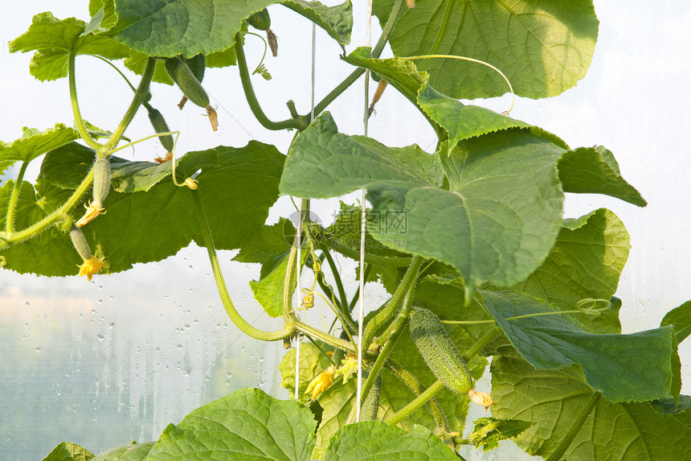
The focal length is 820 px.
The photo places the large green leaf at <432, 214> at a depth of 56.6 cm.
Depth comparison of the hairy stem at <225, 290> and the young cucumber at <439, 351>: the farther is the hairy stem.
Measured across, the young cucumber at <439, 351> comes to 3.0 cm.
